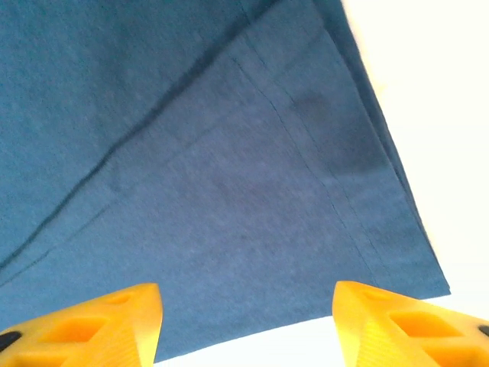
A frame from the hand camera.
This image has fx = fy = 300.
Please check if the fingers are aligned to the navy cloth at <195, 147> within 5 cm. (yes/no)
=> Yes.
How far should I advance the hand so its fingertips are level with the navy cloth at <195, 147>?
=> 0.043 m.
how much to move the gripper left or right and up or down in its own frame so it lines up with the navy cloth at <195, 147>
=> Left 0.019 m / up 0.034 m.
